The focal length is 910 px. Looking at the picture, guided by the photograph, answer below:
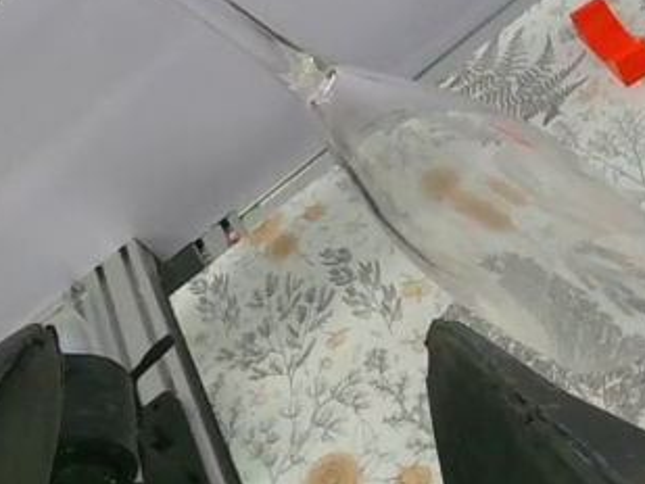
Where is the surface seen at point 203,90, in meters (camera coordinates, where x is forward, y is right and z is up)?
(0.789, -0.106, 0.133)

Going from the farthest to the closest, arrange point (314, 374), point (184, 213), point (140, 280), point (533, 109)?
1. point (184, 213)
2. point (140, 280)
3. point (533, 109)
4. point (314, 374)

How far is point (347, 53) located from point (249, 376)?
1.057 ft

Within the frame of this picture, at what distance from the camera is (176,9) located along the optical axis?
741mm

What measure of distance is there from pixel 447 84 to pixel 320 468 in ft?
1.095

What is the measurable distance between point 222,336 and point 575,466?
62.0 cm

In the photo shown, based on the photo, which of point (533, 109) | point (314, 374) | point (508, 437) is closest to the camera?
point (508, 437)

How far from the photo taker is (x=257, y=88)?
80.6 centimetres

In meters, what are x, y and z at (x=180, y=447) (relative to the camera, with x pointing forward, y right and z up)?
(0.632, -0.101, -0.145)

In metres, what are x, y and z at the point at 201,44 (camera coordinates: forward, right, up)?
(0.766, -0.105, 0.169)

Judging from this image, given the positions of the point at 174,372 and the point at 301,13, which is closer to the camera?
the point at 174,372

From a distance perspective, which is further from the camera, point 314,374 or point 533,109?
point 533,109

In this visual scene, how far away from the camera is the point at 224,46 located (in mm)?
773

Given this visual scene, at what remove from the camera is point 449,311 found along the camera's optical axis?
1.952ft

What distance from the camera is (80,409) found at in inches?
20.11

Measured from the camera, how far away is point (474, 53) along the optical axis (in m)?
0.748

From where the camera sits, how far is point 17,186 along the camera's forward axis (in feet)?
2.547

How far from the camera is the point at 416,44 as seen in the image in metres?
0.837

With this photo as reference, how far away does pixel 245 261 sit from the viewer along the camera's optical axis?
2.422 ft

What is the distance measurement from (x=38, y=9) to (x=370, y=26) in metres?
0.291

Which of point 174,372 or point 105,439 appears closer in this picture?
point 105,439

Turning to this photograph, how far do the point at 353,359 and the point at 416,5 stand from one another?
0.361 metres

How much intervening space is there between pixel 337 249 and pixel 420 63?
235 millimetres
